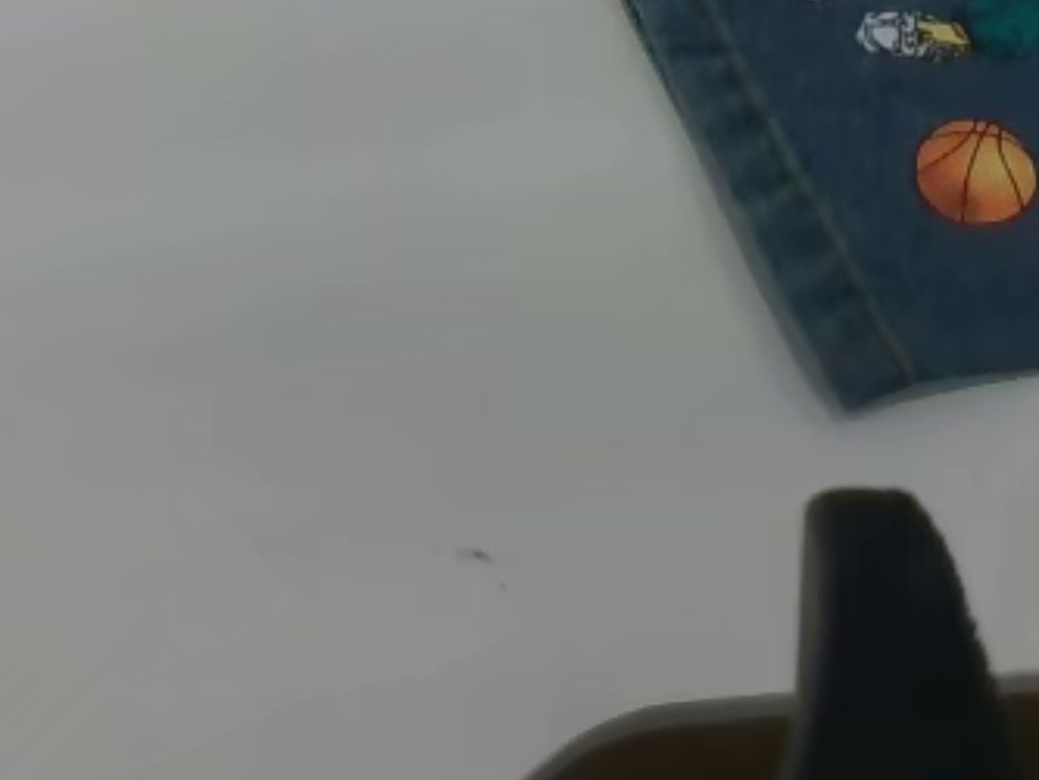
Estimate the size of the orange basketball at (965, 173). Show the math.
True span ~ 2.4 cm
Endpoints: (918, 173), (1037, 173)
Span in pixels = 1037 - 918 = 119 px
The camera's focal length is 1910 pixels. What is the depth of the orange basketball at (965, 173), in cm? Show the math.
Distance = focal length * true span / span in pixels = 1910 * 2.4 / 119 = 38.5 cm
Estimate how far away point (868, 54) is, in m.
0.416
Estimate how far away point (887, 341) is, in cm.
38.2
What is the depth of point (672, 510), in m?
0.369
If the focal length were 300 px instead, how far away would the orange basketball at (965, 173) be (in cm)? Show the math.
Distance = focal length * true span / span in pixels = 300 * 2.4 / 119 = 6.1 cm
